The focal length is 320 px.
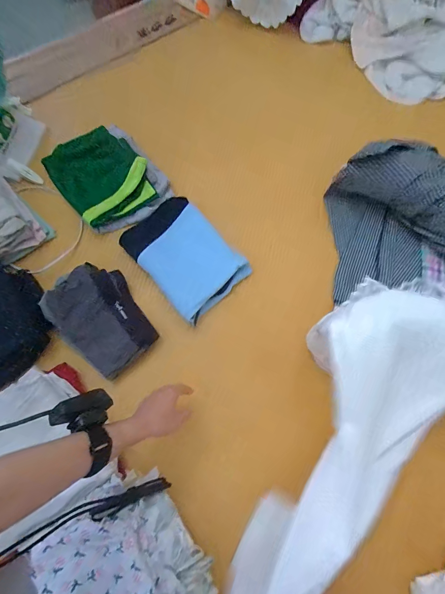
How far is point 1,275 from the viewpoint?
699 millimetres

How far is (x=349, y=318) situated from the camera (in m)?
0.496

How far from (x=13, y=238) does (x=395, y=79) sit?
3.509ft

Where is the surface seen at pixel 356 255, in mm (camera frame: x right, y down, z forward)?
(306, -95, 741)

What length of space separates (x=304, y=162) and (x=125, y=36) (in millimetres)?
715

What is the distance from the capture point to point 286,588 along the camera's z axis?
39.7cm

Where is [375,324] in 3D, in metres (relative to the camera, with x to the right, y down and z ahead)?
(0.231, 0.042, 0.491)

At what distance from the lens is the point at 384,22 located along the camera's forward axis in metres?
0.898

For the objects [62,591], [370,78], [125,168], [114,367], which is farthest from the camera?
[370,78]

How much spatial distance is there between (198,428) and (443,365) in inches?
16.96

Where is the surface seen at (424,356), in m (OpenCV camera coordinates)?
(0.314, 0.092, 0.504)

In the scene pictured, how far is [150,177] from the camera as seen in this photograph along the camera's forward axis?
2.552 feet

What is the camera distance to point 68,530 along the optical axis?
0.490m

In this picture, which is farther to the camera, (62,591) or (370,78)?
(370,78)

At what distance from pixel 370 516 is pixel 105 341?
0.555 metres

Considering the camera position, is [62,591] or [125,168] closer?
[62,591]

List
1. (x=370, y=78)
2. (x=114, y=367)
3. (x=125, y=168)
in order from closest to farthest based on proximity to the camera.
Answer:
(x=114, y=367), (x=125, y=168), (x=370, y=78)

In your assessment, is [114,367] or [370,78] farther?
[370,78]

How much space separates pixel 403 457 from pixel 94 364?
581 millimetres

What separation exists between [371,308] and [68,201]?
2.375ft

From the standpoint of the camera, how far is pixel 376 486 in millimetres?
508

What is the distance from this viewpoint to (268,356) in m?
0.627

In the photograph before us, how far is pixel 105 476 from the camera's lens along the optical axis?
0.539 m
